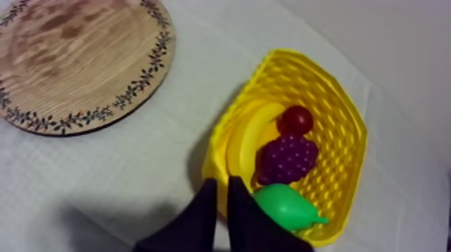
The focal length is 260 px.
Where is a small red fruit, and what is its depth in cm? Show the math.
Position in the image: (296, 119)
Opposite edges: (281, 115), (313, 124)
Size in the image = √((313 − 281)² + (124 − 115)²) = 33 px
Physical size ≈ 4.8 cm
Depth = focal length × physical size / size in the image = 260 × 4.8 / 33 = 37.8 cm
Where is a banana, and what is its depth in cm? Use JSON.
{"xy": [252, 134], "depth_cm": 35.8}
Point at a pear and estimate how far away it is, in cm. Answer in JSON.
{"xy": [288, 207], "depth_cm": 27.7}
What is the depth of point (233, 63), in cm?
40.6
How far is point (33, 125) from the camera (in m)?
0.242
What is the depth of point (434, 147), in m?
0.602
